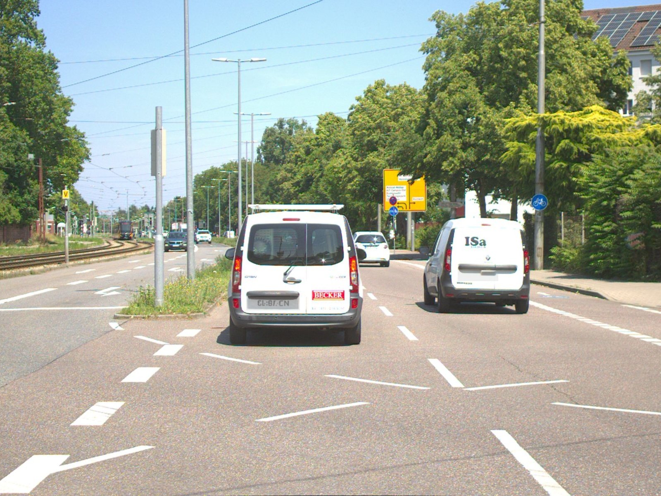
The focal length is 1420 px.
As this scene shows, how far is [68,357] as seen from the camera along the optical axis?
1652 centimetres

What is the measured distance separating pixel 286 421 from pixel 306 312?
6524 mm

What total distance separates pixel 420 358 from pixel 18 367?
15.2ft

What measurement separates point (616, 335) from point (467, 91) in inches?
2323

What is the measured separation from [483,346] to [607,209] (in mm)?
26111

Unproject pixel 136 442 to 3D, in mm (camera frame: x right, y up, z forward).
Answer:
(-1392, -1390, 10171)

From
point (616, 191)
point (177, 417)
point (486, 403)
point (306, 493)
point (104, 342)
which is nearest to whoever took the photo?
point (306, 493)

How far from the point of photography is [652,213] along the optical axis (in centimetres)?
4096

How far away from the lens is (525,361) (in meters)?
16.6

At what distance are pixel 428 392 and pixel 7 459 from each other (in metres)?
5.02

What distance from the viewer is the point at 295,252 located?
19.7 metres

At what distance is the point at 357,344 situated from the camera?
18315 millimetres

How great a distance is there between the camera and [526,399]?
1278cm

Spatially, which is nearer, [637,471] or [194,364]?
[637,471]

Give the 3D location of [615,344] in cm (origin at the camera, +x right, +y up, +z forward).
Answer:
(388, -130, 1931)

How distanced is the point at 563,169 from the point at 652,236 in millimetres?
11376

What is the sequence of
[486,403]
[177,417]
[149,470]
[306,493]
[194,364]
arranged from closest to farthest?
[306,493] → [149,470] → [177,417] → [486,403] → [194,364]

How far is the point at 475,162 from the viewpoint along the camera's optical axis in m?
76.9

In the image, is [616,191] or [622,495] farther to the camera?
[616,191]

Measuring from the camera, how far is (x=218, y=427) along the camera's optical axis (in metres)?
11.0

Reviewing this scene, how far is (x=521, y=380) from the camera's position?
14480 mm

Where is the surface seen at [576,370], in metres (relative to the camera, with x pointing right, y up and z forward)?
(2.70, -1.34, 15.53)

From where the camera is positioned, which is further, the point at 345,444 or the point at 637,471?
the point at 345,444
